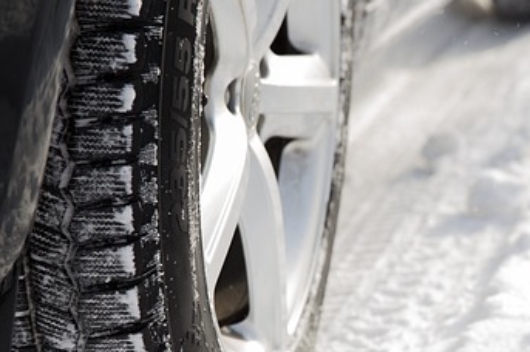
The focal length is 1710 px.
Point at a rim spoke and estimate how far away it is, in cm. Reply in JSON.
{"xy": [265, 250], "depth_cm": 136.0}
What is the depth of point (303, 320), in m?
1.43
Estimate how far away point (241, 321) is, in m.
1.37
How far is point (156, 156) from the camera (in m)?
1.10
